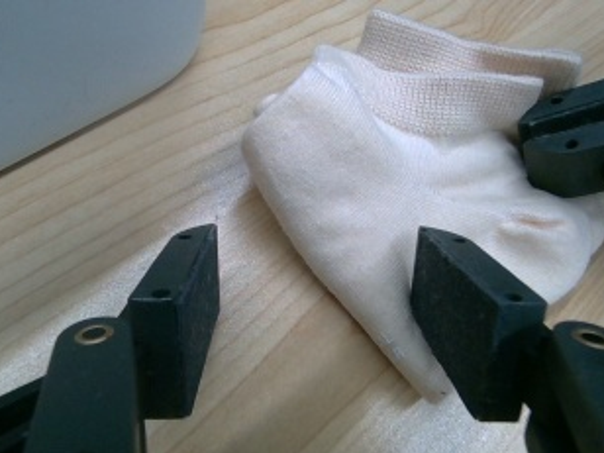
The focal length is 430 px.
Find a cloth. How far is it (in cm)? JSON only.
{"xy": [381, 155], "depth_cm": 9.9}
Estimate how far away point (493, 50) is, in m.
0.12
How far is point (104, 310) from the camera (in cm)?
10.3
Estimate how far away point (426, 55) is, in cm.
12.5
